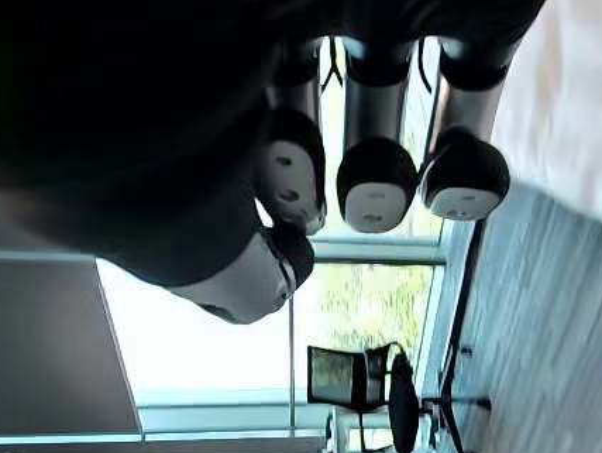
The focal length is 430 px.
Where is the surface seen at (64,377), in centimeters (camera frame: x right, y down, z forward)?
(-128.1, 82.3, 234.2)

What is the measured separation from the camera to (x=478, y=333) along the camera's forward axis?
6.265 ft

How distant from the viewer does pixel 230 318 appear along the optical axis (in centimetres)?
10.7

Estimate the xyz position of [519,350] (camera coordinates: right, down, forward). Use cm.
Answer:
(85.5, 48.2, 155.3)

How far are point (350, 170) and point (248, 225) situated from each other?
1.61 inches

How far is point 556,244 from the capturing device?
1.36 metres

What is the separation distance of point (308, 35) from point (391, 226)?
6.2cm

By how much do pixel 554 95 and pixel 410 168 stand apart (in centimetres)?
40.2

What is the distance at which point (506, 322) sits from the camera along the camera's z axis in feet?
5.43

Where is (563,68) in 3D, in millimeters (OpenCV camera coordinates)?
(252, -151, 412)

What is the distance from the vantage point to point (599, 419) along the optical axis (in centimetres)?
109.2

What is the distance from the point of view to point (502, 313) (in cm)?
169.8

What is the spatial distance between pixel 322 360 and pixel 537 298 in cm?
108.5

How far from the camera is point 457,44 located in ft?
0.29

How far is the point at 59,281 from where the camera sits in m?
2.17

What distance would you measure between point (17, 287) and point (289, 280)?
8.117 feet

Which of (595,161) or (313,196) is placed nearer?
(313,196)

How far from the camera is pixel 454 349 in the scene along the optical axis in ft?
7.11

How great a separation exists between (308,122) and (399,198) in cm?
3.0

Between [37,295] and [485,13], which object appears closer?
[485,13]

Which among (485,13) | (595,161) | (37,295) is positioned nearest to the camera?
(485,13)

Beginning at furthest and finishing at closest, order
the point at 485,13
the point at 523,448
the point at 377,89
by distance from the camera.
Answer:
the point at 523,448
the point at 377,89
the point at 485,13

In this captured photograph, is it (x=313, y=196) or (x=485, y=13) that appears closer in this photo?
(x=485, y=13)
